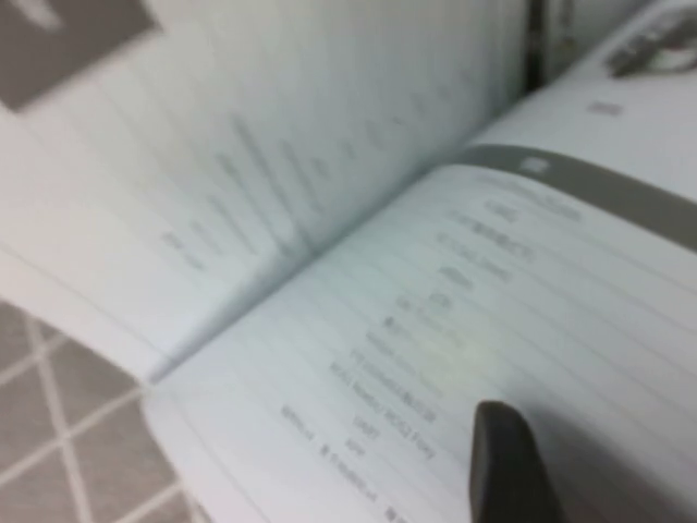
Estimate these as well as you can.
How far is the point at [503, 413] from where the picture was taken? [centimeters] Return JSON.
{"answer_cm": 11.1}
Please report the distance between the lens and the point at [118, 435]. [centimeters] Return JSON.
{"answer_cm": 26.0}
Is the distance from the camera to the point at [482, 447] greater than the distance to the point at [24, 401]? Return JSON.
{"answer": false}
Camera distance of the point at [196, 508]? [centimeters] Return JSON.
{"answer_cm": 23.4}
